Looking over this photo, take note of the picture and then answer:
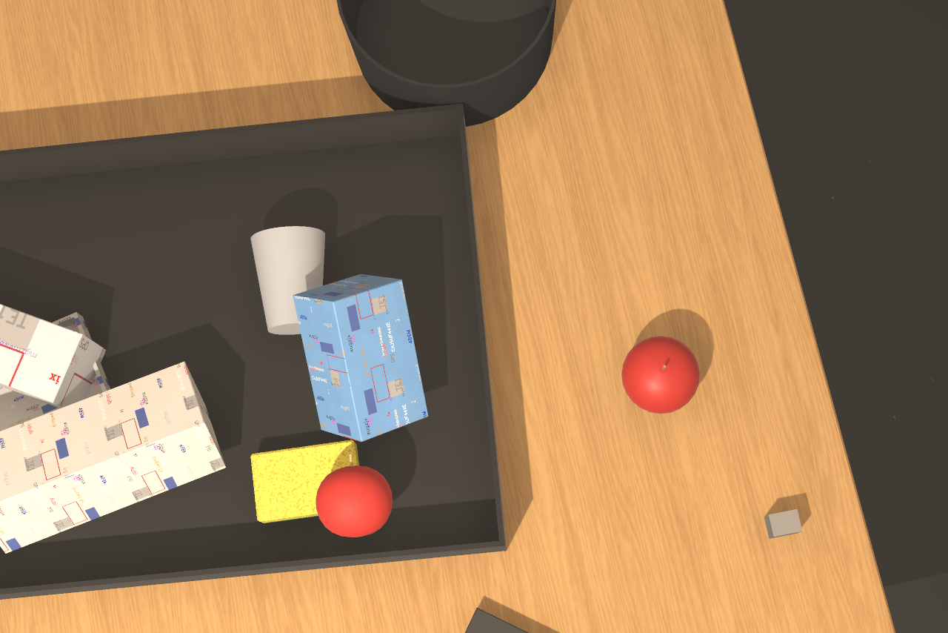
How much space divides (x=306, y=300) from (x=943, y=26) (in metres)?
1.525

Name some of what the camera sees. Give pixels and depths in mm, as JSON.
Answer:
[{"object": "sponge", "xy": [295, 478], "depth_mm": 1351}, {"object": "cup", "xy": [287, 271], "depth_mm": 1355}]

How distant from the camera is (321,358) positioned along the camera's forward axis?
4.308ft

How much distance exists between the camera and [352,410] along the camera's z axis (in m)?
1.292

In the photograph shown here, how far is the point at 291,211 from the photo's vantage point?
4.701 feet

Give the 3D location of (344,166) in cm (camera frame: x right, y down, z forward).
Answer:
(-12.3, -14.3, 144.0)

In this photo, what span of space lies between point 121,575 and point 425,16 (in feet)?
1.971

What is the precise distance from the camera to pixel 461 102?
1.376 metres

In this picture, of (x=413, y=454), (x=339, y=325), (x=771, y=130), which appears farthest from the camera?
(x=771, y=130)

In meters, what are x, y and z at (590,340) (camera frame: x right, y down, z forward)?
(0.108, 0.022, 1.399)

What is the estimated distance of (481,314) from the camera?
133.1 cm

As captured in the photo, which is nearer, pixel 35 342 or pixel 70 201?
pixel 35 342

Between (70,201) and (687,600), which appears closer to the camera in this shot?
(687,600)

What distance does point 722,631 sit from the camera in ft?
4.393

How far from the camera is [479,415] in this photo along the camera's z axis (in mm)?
1385

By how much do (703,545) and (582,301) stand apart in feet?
0.816

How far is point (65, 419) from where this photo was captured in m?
1.315

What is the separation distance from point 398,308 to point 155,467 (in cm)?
25.1
